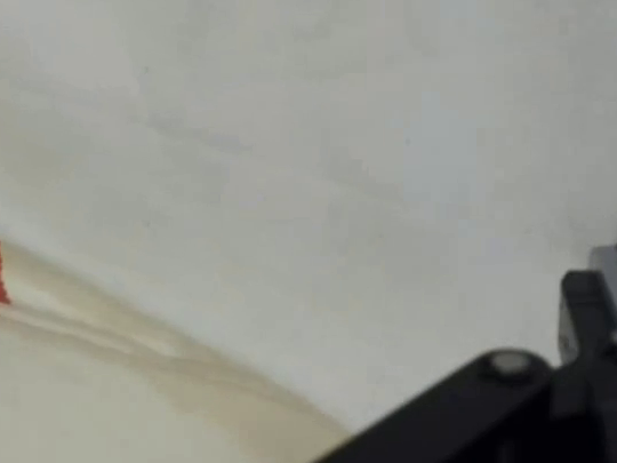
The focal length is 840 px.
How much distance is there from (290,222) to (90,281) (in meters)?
0.075

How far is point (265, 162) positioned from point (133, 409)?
11.2cm

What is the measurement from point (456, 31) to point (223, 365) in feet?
0.405

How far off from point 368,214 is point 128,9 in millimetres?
90

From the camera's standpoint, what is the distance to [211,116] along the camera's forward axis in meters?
0.228

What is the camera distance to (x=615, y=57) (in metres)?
0.166

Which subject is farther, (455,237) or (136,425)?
(136,425)

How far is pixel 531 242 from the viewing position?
182 mm

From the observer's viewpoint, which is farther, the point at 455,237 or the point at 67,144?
the point at 67,144

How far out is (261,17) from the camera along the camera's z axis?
0.215m

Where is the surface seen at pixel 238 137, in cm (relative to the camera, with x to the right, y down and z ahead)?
(-1.7, -2.4, 22.5)

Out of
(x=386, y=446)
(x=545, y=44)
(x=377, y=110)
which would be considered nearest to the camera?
(x=386, y=446)

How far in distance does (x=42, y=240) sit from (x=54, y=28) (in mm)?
63

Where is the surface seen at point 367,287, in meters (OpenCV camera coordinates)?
(0.015, 0.014, 0.209)

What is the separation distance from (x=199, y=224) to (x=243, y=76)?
43 millimetres

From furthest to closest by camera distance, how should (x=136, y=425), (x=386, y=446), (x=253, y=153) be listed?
(x=136, y=425) > (x=253, y=153) > (x=386, y=446)

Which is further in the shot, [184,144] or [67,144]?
[67,144]

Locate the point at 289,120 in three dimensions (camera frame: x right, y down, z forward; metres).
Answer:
(-0.004, -0.028, 0.215)

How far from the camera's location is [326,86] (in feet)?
0.681

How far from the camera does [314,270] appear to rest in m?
0.218

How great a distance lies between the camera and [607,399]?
0.107 m

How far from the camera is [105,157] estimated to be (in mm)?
252

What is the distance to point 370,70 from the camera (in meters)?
0.200
